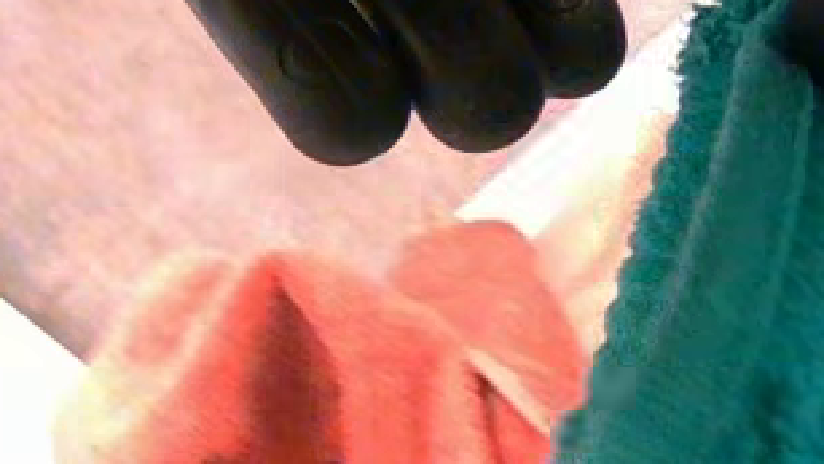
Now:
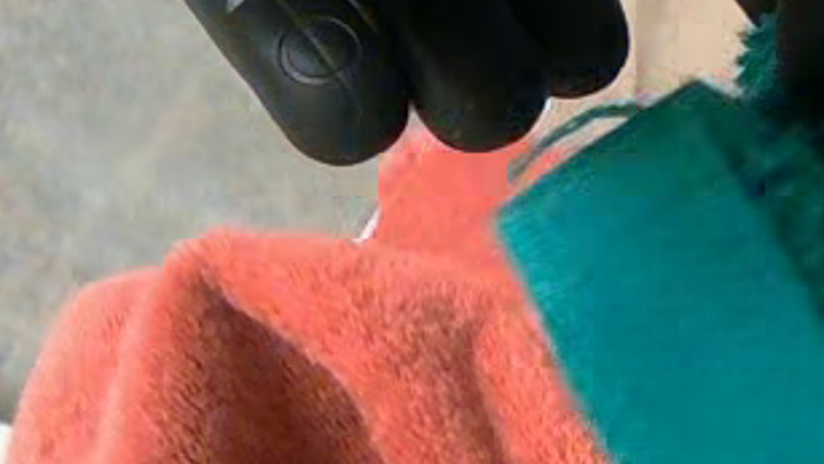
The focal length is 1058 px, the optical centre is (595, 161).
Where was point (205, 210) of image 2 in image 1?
[266, 220]
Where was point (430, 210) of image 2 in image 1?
[432, 272]
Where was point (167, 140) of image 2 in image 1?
[257, 157]
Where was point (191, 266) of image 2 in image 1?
[271, 260]
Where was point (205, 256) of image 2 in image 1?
[281, 256]
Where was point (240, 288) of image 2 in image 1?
[294, 283]
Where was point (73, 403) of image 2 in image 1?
[163, 324]
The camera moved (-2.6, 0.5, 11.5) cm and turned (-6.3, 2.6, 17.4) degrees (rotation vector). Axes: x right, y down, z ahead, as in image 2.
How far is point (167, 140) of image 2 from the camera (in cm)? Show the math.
In image 1: (257, 157)
Lens distortion: small
Corrected for the turn = (257, 157) rotated by (6.3, -2.6, -17.4) degrees = (200, 152)
Parallax in x = 200 - 167 = 33 px
Pixels from centre = 200 - 595 = -395 px
Depth = (focal length * move right - pixels from centre * move ahead) / parallax = (1058 * (-2.6) - (-395) * 11.5) / 33 = (-2750.8 - (-4542.5)) / 33 = 1791.7 / 33 = 54.3 cm
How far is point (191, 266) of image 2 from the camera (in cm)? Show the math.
In image 1: (271, 260)
Lens distortion: small
Corrected for the turn = (271, 260) rotated by (6.3, -2.6, -17.4) degrees = (249, 246)
Parallax in x = 249 - 191 = 58 px
Pixels from centre = 249 - 595 = -346 px
Depth = (focal length * move right - pixels from centre * move ahead) / parallax = (1058 * (-2.6) - (-346) * 11.5) / 58 = (-2750.8 - (-3979)) / 58 = 1228.2 / 58 = 21.2 cm
